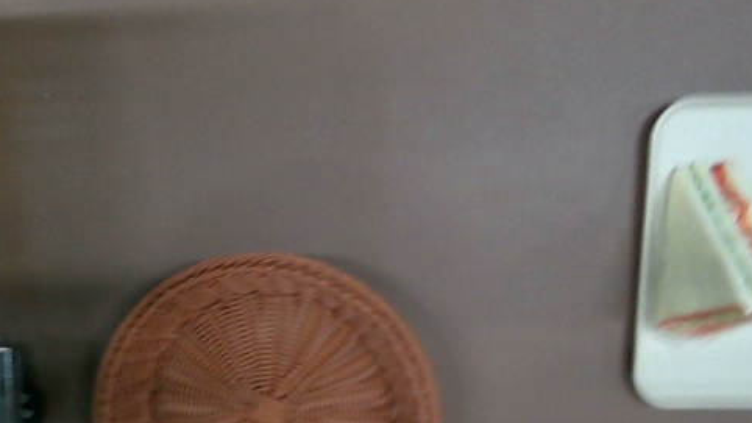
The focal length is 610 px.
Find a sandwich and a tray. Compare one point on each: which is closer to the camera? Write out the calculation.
Sandwich: at (716, 252), depth ≈ 47.7 cm
Tray: at (713, 383), depth ≈ 54.0 cm
Depths: 47.7 < 54.0
Closer: sandwich
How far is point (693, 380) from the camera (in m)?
0.540
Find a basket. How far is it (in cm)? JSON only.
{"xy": [266, 414], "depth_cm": 55.5}
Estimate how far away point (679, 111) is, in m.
0.502
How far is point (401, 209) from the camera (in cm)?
52.8
